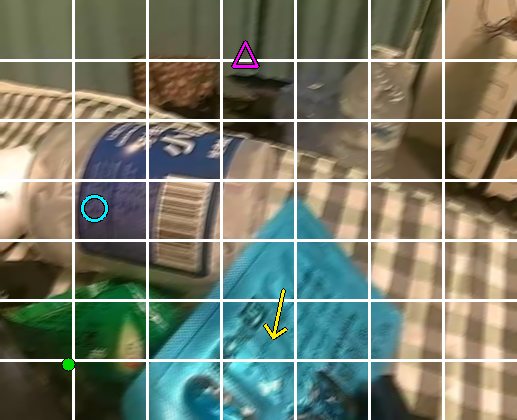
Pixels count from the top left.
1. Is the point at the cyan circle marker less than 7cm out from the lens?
No.
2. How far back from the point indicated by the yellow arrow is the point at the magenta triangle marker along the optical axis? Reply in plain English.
The extra depth of the point at the magenta triangle marker over the point indicated by the yellow arrow is 170.8cm.
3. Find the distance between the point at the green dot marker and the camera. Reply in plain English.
The point at the green dot marker has a depth from the camera of 8.9cm.
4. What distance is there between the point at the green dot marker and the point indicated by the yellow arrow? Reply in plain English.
In the real scene, the point at the green dot marker and the point indicated by the yellow arrow are separated by 5.8cm, point to point.
